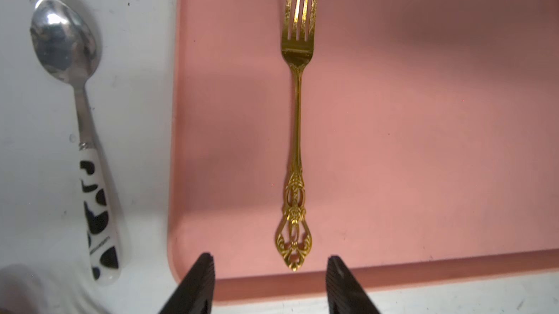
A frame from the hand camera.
1. Does the spoon at 64,44 appear on the left or right relative to the tool tip?
left
2. Does the pink tray at 460,127 appear on the left or right relative to the tool tip?
right
3. Does the gold fork at 296,42 appear on the left or right relative to the tool tip?
right
